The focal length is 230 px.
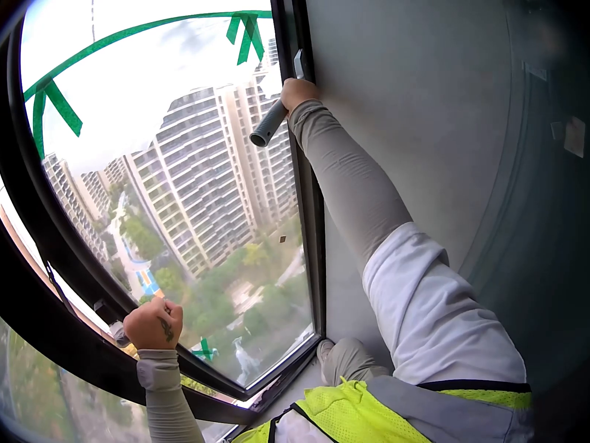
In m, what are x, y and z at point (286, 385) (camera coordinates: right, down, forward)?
(-0.044, 0.811, 0.919)

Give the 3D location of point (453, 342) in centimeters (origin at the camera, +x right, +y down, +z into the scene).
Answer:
(11.9, 8.8, 12.1)

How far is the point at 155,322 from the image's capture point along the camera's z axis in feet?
0.87

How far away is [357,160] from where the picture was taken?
24.9cm

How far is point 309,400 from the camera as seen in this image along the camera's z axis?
8.48 inches

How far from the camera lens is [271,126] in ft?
1.00

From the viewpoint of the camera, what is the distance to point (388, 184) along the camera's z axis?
0.776ft

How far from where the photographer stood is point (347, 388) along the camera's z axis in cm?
21.6

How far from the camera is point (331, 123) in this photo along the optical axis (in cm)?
27.3

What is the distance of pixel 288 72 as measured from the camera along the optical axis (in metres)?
0.37

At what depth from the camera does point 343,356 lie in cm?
61.6
